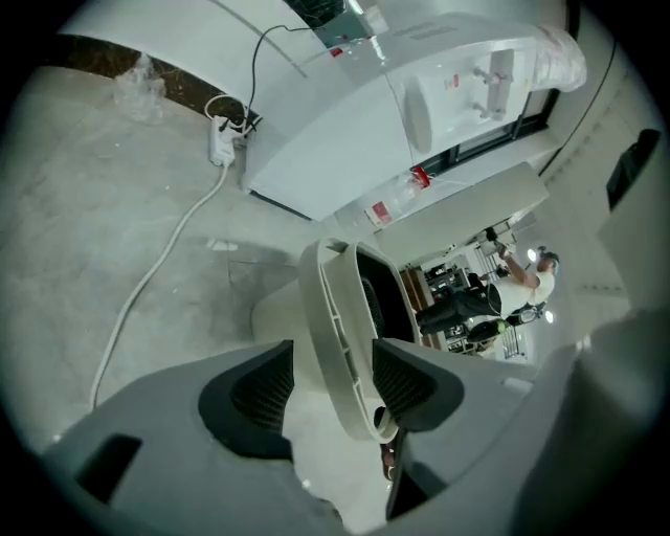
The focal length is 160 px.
Is it the point at (218, 320) or the point at (291, 186) that's closer to the camera?
Answer:
point at (218, 320)
What is the Euclidean distance between the point at (215, 182) and the point at (342, 188), in centimetres? Number only.
Answer:
33.3
The point at (215, 182) or the point at (354, 188): which one is farther away from the camera?
Answer:
point at (354, 188)
How far back from the lens is the point at (342, 188), in centimetres? Number only.
Answer:
44.0
Estimate the camera's range to the point at (474, 211). I need it in centimetres. Number only.
Answer:
112.2
What's the range from the camera to the point at (430, 128), in centimetres? Number only.
Answer:
25.3
